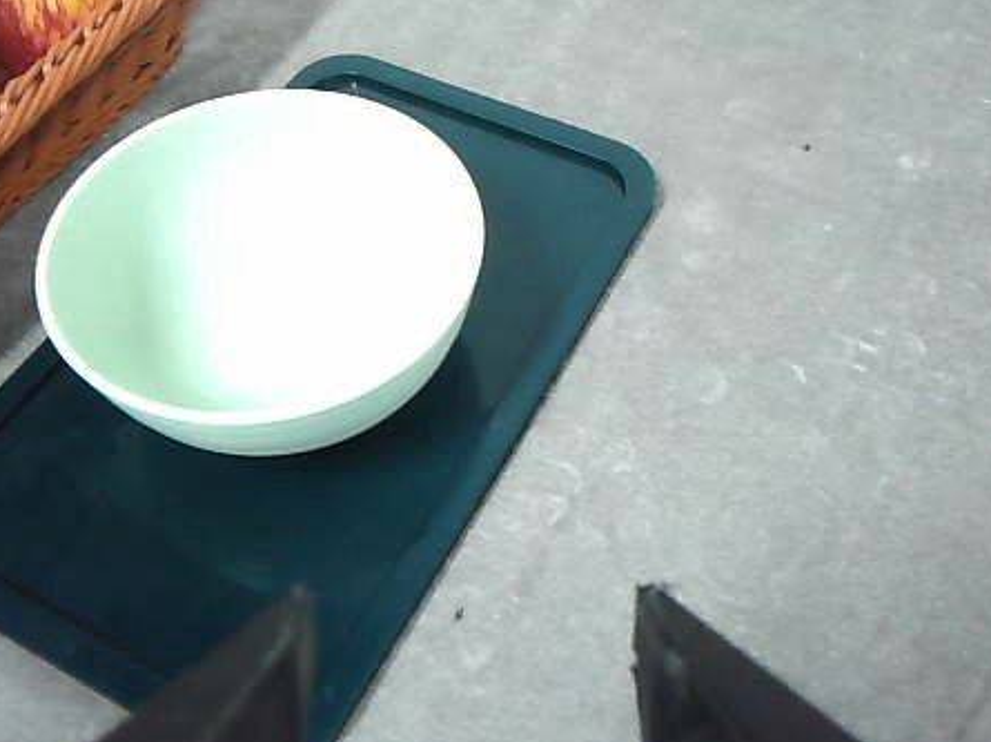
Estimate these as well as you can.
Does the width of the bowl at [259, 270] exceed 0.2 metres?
Nope.

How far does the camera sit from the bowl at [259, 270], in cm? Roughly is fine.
36 centimetres.

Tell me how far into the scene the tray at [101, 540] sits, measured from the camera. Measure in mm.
317 millimetres.

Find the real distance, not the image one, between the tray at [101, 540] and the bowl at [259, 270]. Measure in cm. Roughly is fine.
11 centimetres.

